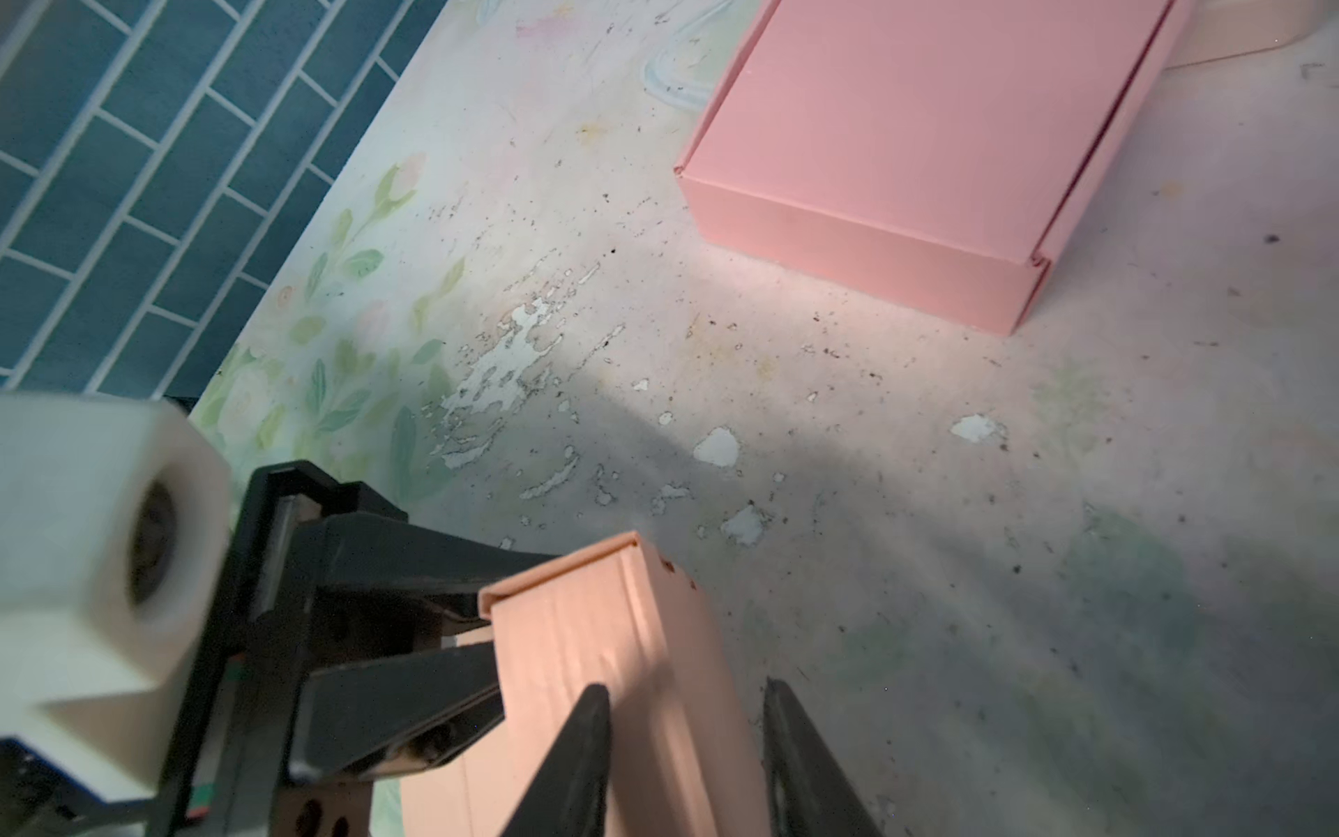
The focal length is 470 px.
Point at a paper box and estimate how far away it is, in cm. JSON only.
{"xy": [607, 617], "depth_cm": 10.5}
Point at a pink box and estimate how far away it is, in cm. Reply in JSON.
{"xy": [899, 152], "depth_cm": 17.3}
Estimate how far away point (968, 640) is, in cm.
16.1
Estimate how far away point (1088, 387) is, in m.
0.17
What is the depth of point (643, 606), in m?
0.10
